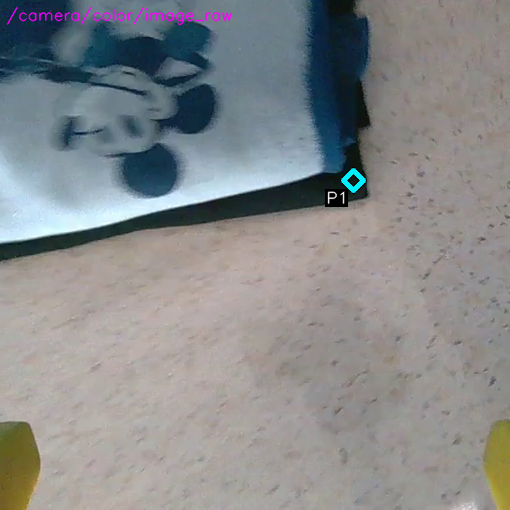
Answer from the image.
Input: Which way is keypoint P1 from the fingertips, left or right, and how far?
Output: About 5.0 cm right.
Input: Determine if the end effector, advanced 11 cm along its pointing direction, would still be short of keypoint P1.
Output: yes
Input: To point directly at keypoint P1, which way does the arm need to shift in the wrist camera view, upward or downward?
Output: Should be up.
